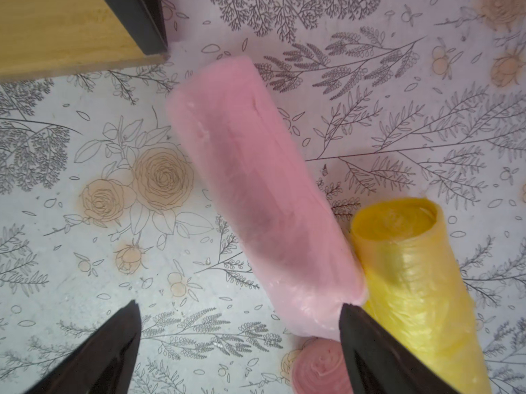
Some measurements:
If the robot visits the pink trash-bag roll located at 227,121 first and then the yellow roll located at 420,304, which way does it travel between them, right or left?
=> right
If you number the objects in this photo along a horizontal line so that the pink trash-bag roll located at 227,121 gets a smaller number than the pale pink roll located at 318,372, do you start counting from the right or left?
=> left
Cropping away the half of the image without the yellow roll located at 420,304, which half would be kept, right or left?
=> right
